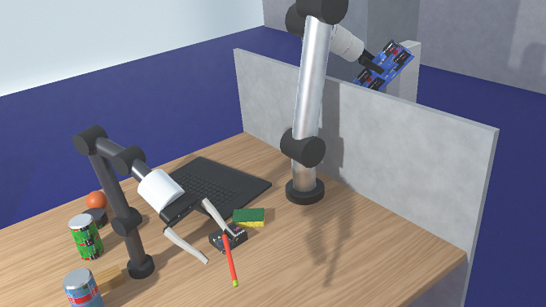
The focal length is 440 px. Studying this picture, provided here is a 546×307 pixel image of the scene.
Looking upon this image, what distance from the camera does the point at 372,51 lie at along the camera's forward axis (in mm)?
2092

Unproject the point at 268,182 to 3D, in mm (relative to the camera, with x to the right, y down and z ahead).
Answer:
(-17, 96, 1476)

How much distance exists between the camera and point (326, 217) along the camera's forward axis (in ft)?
4.281

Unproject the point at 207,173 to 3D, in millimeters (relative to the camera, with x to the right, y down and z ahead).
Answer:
(-233, 72, 1555)

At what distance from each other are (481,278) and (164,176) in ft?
5.417

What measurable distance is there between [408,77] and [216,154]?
922mm

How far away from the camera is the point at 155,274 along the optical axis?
1146mm

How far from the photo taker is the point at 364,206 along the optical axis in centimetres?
133.6

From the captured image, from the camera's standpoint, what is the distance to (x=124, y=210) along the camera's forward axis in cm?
105.1

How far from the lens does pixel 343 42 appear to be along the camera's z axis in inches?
50.55

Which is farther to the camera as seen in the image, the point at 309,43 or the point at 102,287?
the point at 309,43

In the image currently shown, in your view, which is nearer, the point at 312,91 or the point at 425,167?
the point at 425,167

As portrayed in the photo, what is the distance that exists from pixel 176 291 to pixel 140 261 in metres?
0.126

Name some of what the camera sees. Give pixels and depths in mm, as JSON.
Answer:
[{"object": "box", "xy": [238, 241], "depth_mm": 1214}, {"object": "can", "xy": [86, 237], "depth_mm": 1174}, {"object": "laptop", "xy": [219, 186], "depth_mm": 1478}, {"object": "ball", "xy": [96, 199], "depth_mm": 1388}]

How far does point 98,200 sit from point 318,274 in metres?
0.746

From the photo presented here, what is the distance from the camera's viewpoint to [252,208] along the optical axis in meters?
1.326

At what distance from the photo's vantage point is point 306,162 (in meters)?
1.290
